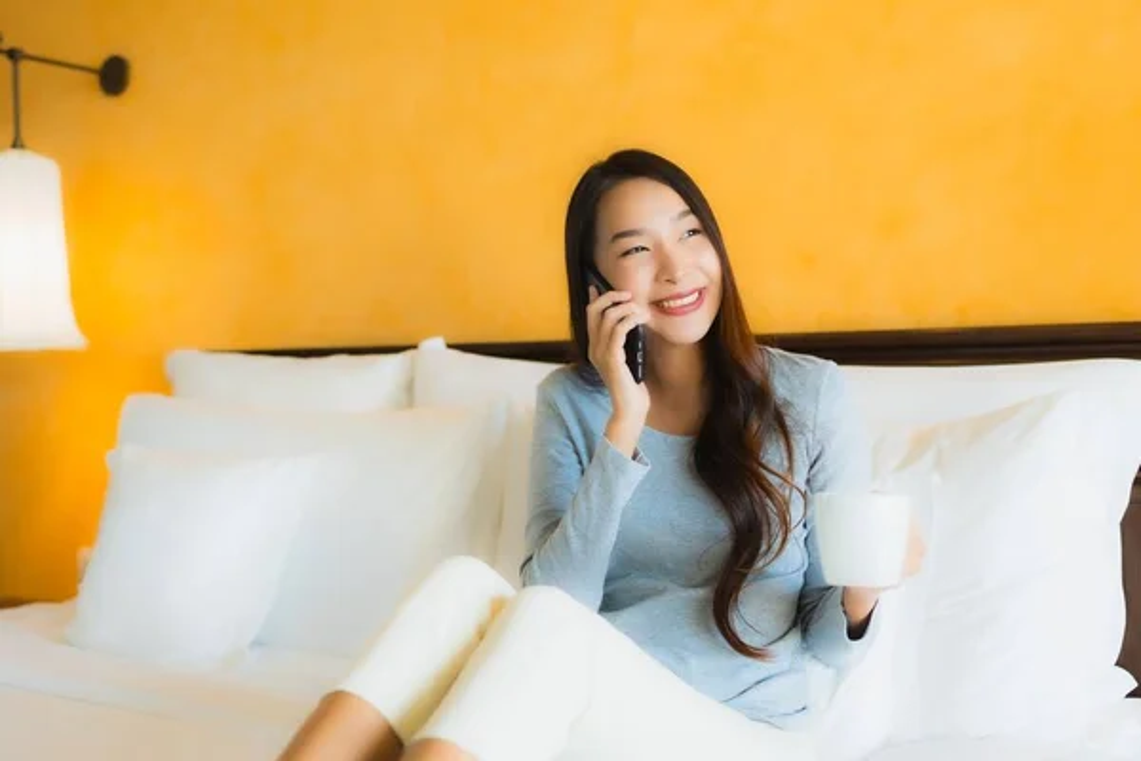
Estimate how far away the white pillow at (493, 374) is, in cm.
216.4
